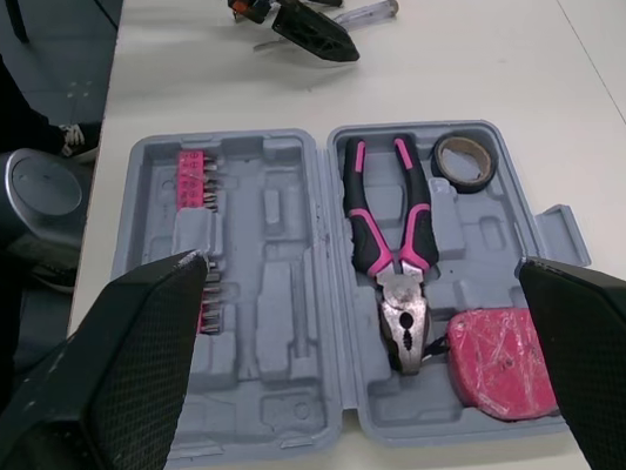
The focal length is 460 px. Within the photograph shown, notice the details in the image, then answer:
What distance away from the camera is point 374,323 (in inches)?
9.76

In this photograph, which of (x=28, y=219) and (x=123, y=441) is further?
(x=28, y=219)

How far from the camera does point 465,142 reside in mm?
311

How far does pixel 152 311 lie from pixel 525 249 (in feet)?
0.85

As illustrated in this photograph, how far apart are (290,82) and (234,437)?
9.98 inches

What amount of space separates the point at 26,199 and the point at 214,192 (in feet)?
0.60

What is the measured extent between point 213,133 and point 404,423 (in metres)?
0.21

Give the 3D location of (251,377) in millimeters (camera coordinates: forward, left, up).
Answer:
(236, 31, -73)

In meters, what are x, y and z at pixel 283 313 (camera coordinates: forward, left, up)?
(0.250, 0.016, -0.043)

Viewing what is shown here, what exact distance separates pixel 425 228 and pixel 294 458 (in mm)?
144

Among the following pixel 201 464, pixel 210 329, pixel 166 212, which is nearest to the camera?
pixel 201 464

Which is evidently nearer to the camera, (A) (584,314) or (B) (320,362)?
(A) (584,314)

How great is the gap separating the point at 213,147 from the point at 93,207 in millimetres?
86

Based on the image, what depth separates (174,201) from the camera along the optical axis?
11.14 inches

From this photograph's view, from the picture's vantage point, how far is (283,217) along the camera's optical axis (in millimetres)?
287

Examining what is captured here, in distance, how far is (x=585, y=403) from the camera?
75 mm

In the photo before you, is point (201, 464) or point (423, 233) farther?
point (423, 233)

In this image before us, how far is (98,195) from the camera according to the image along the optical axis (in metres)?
0.30

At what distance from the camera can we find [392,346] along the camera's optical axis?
0.24 m

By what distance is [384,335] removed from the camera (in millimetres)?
246

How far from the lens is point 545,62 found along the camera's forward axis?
387 mm

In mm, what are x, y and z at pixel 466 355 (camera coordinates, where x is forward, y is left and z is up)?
(236, -80, -63)

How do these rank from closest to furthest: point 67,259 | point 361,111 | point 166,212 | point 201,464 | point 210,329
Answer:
1. point 201,464
2. point 210,329
3. point 166,212
4. point 361,111
5. point 67,259
